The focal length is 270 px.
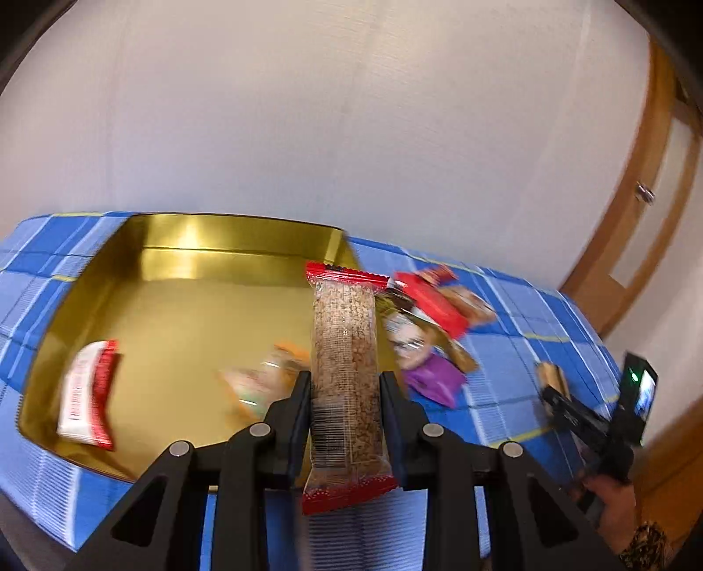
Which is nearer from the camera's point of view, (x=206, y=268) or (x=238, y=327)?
(x=238, y=327)

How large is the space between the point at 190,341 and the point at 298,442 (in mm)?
180

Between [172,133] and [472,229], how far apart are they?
0.567 m

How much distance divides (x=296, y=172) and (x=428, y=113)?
229 mm

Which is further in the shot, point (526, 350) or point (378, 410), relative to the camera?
point (526, 350)

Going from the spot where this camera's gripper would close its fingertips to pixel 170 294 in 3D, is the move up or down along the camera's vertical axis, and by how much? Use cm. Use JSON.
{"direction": "up", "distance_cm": 4.8}

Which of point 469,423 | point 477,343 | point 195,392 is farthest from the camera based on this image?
point 477,343

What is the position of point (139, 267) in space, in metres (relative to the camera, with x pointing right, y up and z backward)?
(-0.245, 0.047, -0.249)

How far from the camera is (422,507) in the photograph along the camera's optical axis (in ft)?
0.517

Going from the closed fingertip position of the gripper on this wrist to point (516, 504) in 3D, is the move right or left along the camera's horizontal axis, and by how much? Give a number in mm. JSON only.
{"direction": "right", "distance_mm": 41}

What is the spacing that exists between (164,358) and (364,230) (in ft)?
1.231

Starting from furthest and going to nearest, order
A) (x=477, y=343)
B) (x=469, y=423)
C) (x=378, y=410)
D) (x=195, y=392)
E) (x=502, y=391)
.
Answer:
1. (x=477, y=343)
2. (x=502, y=391)
3. (x=469, y=423)
4. (x=195, y=392)
5. (x=378, y=410)

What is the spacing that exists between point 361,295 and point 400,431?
7.6 cm

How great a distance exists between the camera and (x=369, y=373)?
116 mm

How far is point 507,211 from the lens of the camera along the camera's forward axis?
46.4 centimetres

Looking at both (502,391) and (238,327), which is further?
(502,391)

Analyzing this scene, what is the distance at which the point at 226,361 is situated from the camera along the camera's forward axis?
20.8 centimetres

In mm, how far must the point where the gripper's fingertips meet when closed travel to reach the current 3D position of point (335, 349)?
19

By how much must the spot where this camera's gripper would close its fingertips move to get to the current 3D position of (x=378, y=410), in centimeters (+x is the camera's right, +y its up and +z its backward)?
(1.3, -0.8, 2.5)

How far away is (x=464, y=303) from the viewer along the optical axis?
0.337 metres

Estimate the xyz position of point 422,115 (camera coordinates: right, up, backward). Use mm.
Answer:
(117, 296, -329)

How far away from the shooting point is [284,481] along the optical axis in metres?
0.063

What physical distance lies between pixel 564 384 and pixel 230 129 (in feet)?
1.992

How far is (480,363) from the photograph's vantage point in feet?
0.960

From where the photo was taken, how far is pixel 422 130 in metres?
0.347

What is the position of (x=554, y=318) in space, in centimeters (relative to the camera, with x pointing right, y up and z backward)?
(44.1, -2.4, -45.2)

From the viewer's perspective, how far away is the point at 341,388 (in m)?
0.111
